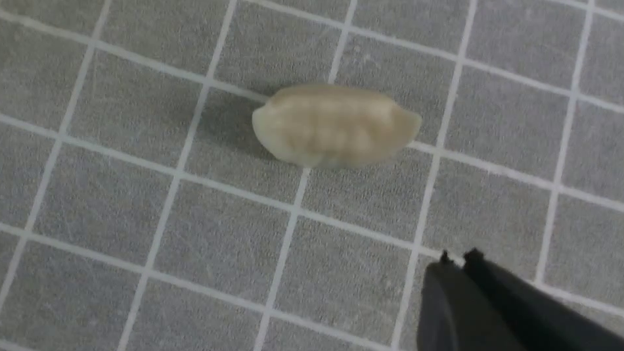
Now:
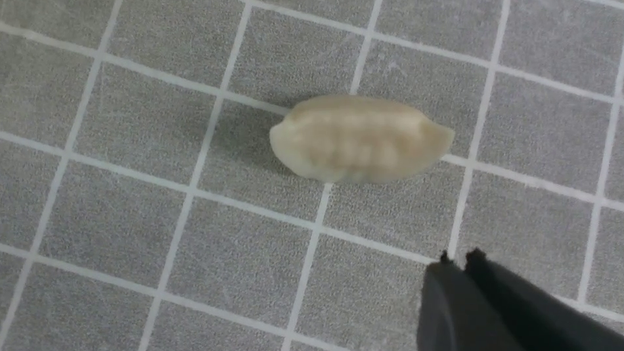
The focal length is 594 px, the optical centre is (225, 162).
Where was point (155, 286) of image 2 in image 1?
[143, 264]
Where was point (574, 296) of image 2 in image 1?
[532, 277]
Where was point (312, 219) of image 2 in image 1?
[291, 201]
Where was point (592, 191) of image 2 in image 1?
[550, 179]
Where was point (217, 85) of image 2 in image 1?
[203, 73]
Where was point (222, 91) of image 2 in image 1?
[209, 79]
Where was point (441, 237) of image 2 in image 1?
[409, 220]
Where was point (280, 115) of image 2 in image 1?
[262, 102]
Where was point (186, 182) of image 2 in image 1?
[174, 165]
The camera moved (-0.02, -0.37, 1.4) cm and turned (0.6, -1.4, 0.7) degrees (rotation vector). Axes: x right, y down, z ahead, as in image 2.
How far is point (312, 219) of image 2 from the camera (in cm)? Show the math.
In image 1: (291, 201)
Lens distortion: small
With the camera's turn undone = (291, 201) rotated by (-0.6, 1.4, -0.7) degrees = (306, 206)
Parallax in y = 206 - 219 = -13 px
Pixels from centre = 206 - 162 = 44 px
Depth = (focal length × move down - pixels from centre × move ahead) / parallax = (594 × (-0.37) - 44 × 1.4) / (-13) = (-219.78 - 61.6) / (-13) = -281.38 / (-13) = 21.6 cm
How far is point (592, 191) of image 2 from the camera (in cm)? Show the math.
In image 1: (550, 179)
Lens distortion: small
With the camera's turn undone = (550, 179) rotated by (-0.6, 1.4, -0.7) degrees = (569, 181)
Parallax in x = 569 - 592 = -23 px
Pixels from centre = 569 - 225 = 344 px
Depth = (focal length × move right - pixels from centre × move ahead) / parallax = (594 × (-0.02) - 344 × 1.4) / (-23) = (-11.88 - 481.6) / (-23) = -493.48 / (-23) = 21.5 cm
